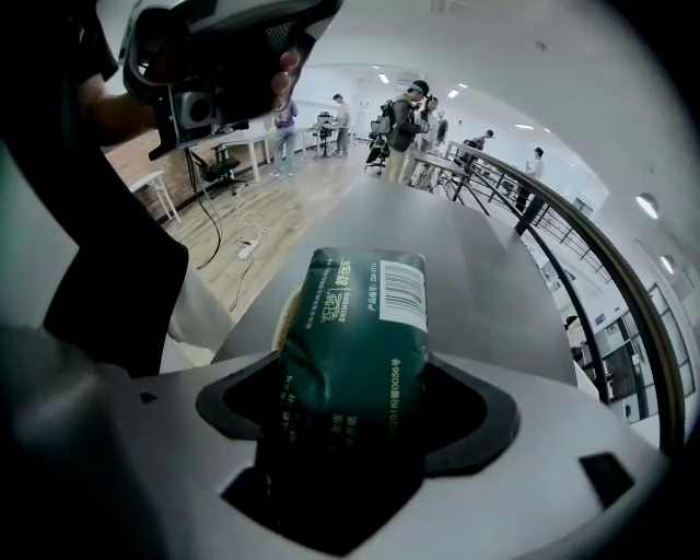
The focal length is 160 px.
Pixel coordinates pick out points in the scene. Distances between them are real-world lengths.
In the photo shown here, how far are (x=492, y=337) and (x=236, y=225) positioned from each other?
224.3 cm

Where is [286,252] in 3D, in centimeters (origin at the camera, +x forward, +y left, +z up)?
(147.4, 58.9, 22.1)

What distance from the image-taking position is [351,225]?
447mm

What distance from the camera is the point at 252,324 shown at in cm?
24.5

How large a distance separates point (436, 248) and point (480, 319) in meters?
0.219

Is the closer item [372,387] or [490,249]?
[372,387]

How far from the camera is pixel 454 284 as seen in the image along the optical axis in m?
0.347

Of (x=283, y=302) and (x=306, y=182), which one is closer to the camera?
(x=283, y=302)

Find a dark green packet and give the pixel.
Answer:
[356, 327]

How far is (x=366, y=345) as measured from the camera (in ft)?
0.301

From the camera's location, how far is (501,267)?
416 millimetres

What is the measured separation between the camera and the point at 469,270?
38.6 cm

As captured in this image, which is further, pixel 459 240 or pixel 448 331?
pixel 459 240

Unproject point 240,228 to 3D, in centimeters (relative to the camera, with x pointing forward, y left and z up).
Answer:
(164.0, 123.8, 54.2)

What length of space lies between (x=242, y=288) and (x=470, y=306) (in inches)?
55.61

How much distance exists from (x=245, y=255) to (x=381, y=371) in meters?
1.647

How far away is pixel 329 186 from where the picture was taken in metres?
2.513

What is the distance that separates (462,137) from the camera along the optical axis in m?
3.515
